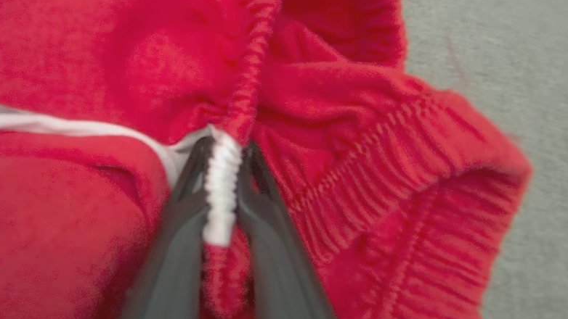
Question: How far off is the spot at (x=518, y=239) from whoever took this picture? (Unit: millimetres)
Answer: Maybe 101 mm.

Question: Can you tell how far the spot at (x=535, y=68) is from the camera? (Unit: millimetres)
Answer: 128 mm from the camera.

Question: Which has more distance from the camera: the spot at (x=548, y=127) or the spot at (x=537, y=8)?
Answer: the spot at (x=537, y=8)

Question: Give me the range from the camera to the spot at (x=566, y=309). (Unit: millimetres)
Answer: About 96 mm from the camera.

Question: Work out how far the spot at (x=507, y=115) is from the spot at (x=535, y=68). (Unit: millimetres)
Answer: I'd say 26 mm.

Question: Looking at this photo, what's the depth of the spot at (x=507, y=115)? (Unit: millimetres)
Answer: I'd say 116 mm.

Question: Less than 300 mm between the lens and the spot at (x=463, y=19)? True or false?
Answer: true

